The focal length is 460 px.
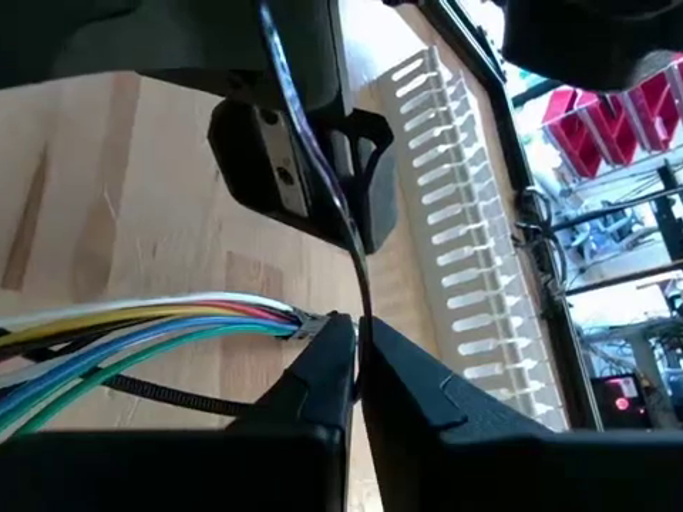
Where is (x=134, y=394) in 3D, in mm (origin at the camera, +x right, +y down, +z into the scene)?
(-59, 40, 128)

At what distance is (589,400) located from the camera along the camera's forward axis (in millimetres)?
448

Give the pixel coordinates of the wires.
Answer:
(144, 330)

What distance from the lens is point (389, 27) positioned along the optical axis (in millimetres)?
416

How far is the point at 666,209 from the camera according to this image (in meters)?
3.108

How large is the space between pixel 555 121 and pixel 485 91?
3.450 meters

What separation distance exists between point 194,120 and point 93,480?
0.576 feet

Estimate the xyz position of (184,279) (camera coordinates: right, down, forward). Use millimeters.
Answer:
(-55, 8, 160)

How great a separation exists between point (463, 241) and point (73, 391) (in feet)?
0.749

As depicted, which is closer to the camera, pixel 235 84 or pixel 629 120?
pixel 235 84

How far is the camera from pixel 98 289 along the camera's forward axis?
135 millimetres

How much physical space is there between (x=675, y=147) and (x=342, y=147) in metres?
4.052

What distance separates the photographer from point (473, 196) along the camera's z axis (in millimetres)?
287

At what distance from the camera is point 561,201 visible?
3.737 meters

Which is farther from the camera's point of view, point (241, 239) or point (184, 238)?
point (241, 239)

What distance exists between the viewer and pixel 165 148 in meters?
0.172

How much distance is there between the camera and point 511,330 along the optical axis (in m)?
0.262
